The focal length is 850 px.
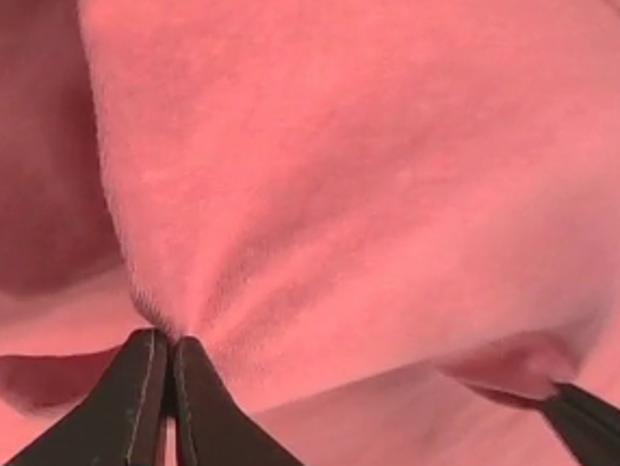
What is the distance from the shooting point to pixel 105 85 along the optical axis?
0.571ft

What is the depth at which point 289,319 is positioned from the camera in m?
0.21

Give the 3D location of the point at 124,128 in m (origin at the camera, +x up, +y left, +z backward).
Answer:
(0.022, 0.039, -0.178)

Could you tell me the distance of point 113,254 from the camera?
220mm

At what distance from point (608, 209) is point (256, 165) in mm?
116

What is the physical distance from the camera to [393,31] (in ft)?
0.70

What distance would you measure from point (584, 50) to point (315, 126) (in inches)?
3.48

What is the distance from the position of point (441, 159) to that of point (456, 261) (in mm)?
27

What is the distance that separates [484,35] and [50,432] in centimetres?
16.9

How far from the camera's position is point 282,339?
0.690 feet

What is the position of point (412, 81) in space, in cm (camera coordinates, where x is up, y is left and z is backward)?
(3.8, -2.5, -21.9)

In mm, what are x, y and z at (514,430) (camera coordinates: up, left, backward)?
(-85, -87, -384)

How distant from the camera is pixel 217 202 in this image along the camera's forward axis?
0.19 metres

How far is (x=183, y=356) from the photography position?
0.12m

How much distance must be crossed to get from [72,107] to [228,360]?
70 millimetres

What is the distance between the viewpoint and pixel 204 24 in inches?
7.24

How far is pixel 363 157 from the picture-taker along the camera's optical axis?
0.707 feet
